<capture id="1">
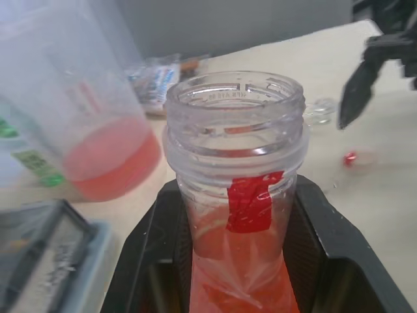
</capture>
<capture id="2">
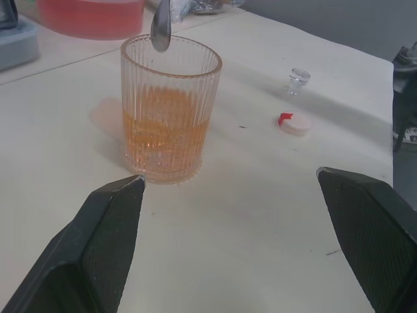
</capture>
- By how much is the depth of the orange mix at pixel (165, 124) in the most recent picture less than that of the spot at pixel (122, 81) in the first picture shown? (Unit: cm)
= 18.3
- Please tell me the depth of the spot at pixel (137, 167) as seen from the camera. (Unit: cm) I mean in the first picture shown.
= 38.4
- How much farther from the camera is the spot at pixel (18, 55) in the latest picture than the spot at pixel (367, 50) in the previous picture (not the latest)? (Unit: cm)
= 7.0
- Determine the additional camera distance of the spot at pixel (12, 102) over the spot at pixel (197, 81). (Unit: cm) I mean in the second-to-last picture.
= 20.8
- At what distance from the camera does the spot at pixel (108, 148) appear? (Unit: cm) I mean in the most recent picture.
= 22.9
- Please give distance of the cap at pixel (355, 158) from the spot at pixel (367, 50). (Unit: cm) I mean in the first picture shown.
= 14.3
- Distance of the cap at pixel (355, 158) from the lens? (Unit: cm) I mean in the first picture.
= 30.9
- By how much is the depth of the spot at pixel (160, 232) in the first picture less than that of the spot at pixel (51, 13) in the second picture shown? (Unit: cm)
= 29.9
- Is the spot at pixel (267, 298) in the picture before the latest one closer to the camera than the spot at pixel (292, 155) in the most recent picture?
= yes
